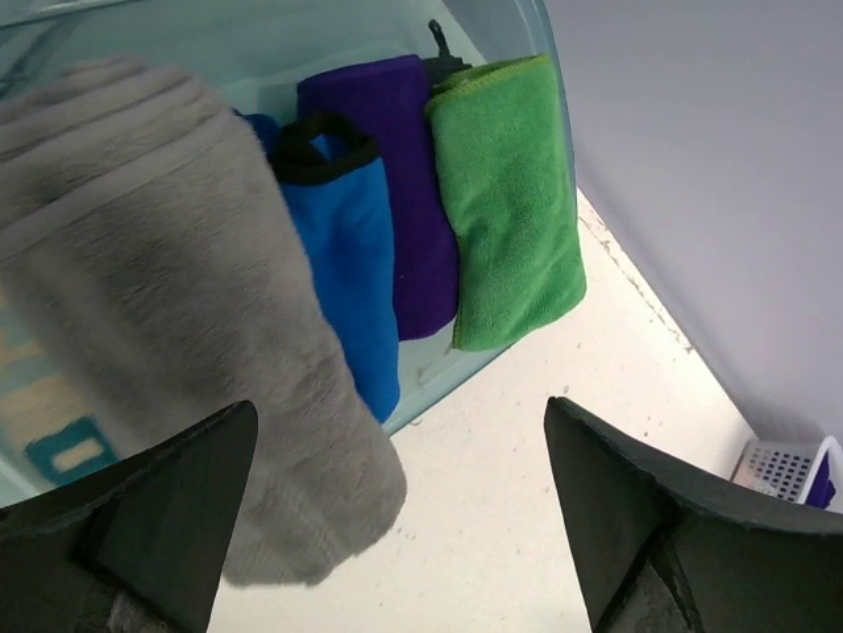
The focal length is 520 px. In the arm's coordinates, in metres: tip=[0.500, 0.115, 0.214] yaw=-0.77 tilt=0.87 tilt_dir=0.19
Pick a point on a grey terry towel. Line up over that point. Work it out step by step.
Grey terry towel: at (156, 271)
Going straight down, the gripper lands at: (327, 367)
Offset right in the picture ≈ -0.055 m
Offset up in the picture ≈ 0.038 m
Picture right, in the arm's axes = (cos(yaw), sin(yaw)) = (cos(-0.77), sin(-0.77)) = (0.718, -0.696)
Picture up, in the arm's axes = (-sin(yaw), cos(yaw)) = (0.696, 0.718)
Move = offset right * picture right + offset up * picture up = -0.055 * (0.718, -0.696) + 0.038 * (0.696, 0.718) = (-0.013, 0.066) m
New position = tip + move = (0.500, 0.115) + (-0.013, 0.066) = (0.487, 0.181) m
Length of the move = sqrt((-0.013)^2 + 0.066^2) = 0.067 m
Lined up before moving (within 0.02 m)? 0.067 >= 0.02, so no
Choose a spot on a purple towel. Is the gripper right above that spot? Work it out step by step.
Purple towel: at (385, 95)
Going straight down, the gripper lands at: (327, 367)
Offset right in the picture ≈ 0.065 m
Offset up in the picture ≈ 0.119 m
Picture right, in the arm's axes = (cos(yaw), sin(yaw)) = (cos(-0.77), sin(-0.77)) = (0.718, -0.696)
Picture up, in the arm's axes = (-sin(yaw), cos(yaw)) = (0.696, 0.718)
Move = offset right * picture right + offset up * picture up = 0.065 * (0.718, -0.696) + 0.119 * (0.696, 0.718) = (0.129, 0.040) m
New position = tip + move = (0.500, 0.115) + (0.129, 0.040) = (0.629, 0.155) m
Length of the move = sqrt(0.129^2 + 0.040^2) = 0.135 m
Lined up (within 0.02 m)? 0.135 >= 0.02, so no
